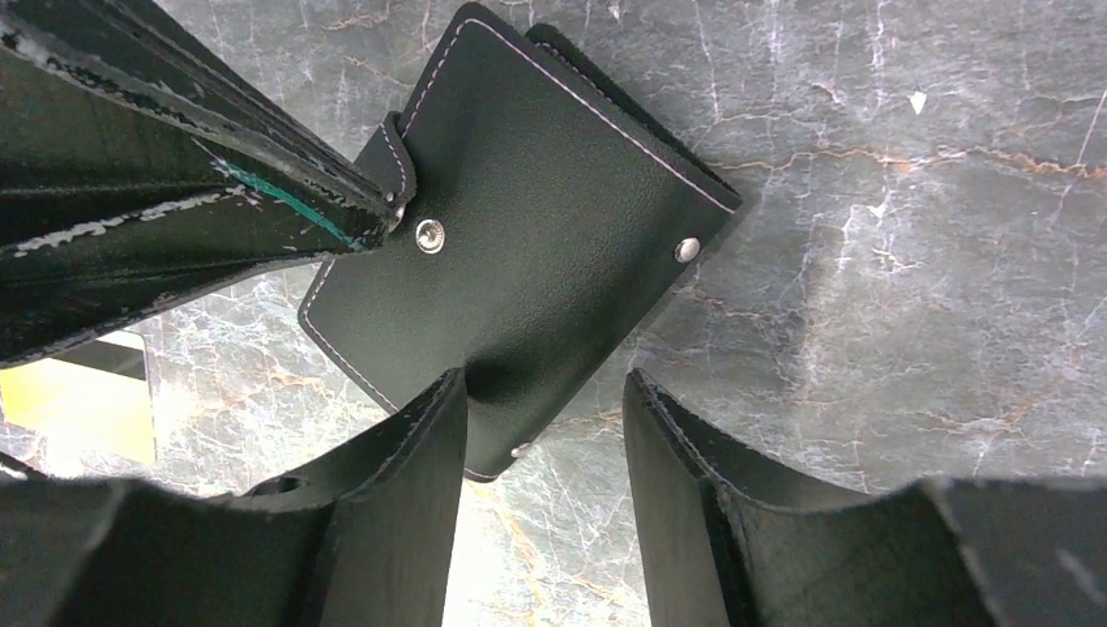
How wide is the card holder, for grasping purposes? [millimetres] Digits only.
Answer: 107
